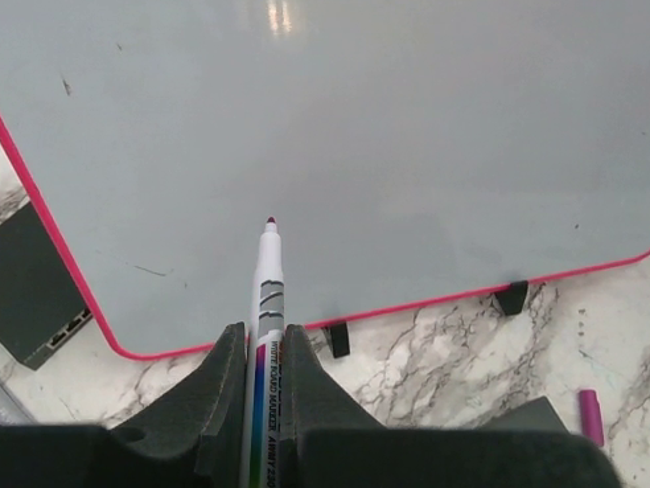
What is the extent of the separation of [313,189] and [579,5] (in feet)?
0.518

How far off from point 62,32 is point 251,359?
0.158m

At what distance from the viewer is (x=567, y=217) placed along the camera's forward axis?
36.7 centimetres

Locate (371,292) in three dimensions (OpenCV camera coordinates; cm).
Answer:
(3.3, 3.5, 37.1)

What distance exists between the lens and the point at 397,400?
38.1 centimetres

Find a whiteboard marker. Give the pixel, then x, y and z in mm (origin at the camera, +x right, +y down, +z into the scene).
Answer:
(267, 299), at (-17, 17, 153)

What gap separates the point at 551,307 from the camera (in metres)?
0.425

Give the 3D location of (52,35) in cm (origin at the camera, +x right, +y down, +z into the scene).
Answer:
(-10.6, -8.1, 19.7)

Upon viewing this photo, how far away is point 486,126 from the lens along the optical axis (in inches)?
11.91

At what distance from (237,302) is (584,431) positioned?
10.65 inches

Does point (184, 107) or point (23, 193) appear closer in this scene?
point (184, 107)

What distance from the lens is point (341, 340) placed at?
384 mm

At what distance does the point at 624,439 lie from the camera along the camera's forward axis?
0.385 m

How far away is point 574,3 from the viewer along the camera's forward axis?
265 mm

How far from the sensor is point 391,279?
36.9cm

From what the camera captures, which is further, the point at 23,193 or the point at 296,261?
the point at 23,193

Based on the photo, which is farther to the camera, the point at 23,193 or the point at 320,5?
the point at 23,193

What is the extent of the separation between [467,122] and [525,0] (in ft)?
0.210
